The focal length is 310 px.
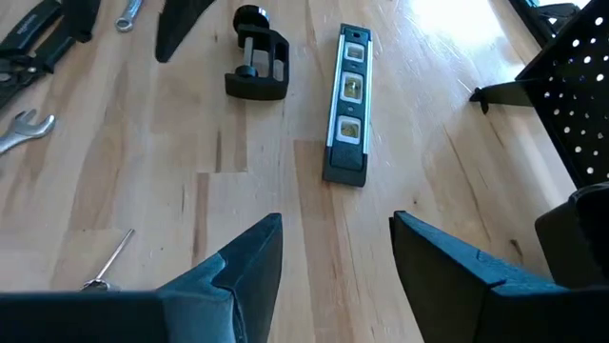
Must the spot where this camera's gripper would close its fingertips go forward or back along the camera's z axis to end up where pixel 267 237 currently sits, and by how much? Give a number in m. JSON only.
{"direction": "back", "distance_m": 0.026}

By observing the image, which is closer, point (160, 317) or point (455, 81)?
point (160, 317)

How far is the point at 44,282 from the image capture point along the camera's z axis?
20.6 cm

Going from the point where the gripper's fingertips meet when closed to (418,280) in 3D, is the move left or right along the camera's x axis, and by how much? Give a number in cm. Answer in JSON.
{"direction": "right", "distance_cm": 1.9}

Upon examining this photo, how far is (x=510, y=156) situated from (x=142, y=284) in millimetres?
381

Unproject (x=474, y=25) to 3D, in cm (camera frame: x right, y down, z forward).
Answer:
(25.1, -22.5, 46.7)

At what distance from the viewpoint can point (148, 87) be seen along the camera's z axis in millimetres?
300

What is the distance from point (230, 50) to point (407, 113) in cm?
21.1

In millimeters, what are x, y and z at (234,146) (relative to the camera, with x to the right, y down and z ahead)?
(-70, -24, 285)

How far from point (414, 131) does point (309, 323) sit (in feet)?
0.73

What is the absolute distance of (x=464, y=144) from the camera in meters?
0.34

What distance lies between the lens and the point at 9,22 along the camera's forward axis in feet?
1.01

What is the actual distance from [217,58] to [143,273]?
22.9 centimetres

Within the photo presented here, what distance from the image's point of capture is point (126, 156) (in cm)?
26.1

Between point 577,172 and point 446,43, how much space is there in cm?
23.0

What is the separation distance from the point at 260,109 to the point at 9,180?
0.21m

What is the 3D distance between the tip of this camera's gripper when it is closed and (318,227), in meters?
0.15

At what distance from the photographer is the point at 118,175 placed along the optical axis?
0.25 m

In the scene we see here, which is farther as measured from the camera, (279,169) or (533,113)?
(533,113)

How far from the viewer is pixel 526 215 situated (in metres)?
0.31

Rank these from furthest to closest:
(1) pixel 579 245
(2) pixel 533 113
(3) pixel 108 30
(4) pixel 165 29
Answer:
(2) pixel 533 113 > (3) pixel 108 30 > (1) pixel 579 245 > (4) pixel 165 29

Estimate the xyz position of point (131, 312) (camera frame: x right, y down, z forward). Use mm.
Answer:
(-20, 16, 35)

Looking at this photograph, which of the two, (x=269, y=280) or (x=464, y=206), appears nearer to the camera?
(x=269, y=280)

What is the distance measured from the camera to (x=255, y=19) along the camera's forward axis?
12.98 inches

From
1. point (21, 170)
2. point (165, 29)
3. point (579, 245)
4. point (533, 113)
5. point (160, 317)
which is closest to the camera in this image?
point (160, 317)

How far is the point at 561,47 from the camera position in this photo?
333mm

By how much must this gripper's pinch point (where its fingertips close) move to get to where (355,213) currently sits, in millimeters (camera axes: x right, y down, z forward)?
(29, 19, 165)
